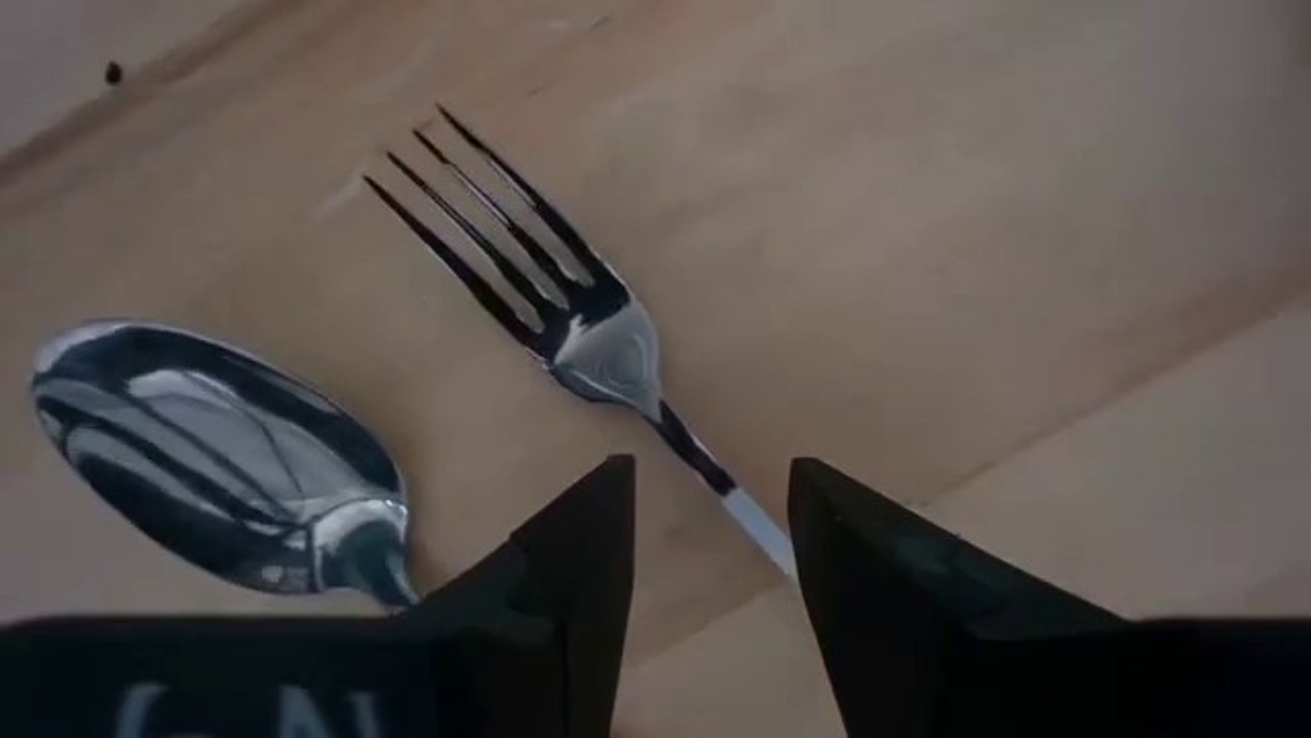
Looking through the camera, the fork is about five inches away.
The length of the spoon is about three inches.
